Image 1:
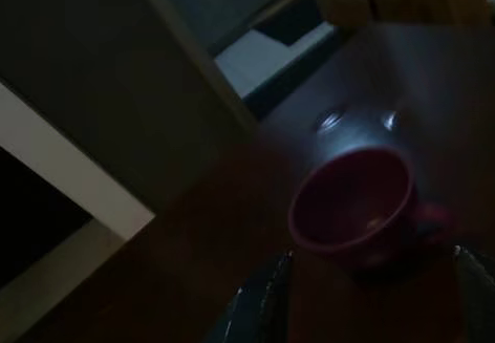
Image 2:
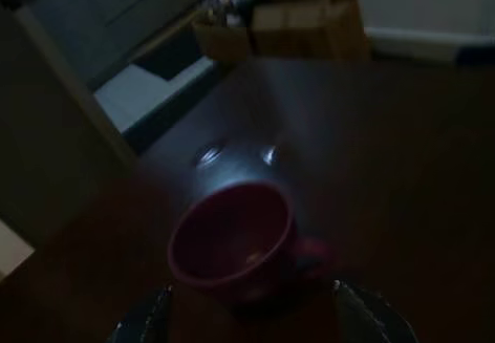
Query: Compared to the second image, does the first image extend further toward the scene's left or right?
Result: left
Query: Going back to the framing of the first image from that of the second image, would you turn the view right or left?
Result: left
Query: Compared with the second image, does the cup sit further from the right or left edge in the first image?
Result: left
